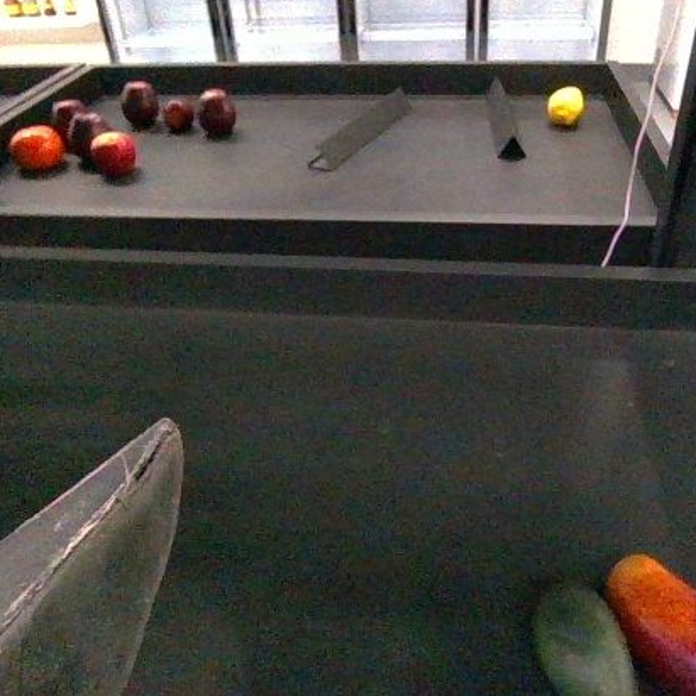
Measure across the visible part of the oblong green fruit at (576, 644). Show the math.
Real size: about 5.8 cm
Edges: (537, 652), (621, 636)
Size in pixels = sqrt((621 - 537)^2 + (652 - 636)^2) = 86 px
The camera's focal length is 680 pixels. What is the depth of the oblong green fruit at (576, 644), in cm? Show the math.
Distance from the camera = focal length * real size / size in pixels = 680 * 5.8 / 86 = 45.9 cm
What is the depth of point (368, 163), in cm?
119.6
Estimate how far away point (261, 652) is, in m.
0.48
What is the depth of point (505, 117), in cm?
126.6
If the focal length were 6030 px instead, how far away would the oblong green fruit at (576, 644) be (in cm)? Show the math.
Distance from the camera = focal length * real size / size in pixels = 6030 * 5.8 / 86 = 406.7 cm
